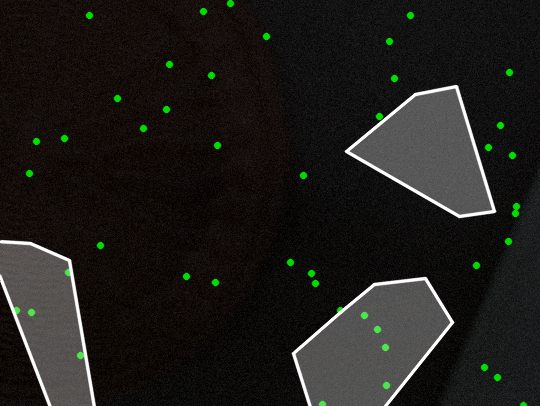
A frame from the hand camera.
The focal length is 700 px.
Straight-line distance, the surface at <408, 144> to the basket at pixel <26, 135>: 23 centimetres.
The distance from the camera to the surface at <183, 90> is 40 centimetres.
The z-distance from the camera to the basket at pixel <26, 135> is 41 centimetres.
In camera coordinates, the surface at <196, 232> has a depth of 41 centimetres.
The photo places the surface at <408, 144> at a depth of 40 centimetres.
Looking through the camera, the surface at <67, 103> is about 41 centimetres away.
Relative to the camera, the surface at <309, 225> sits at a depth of 42 centimetres.
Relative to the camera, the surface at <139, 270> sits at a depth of 42 centimetres.
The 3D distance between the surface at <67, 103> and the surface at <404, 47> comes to 20 centimetres.
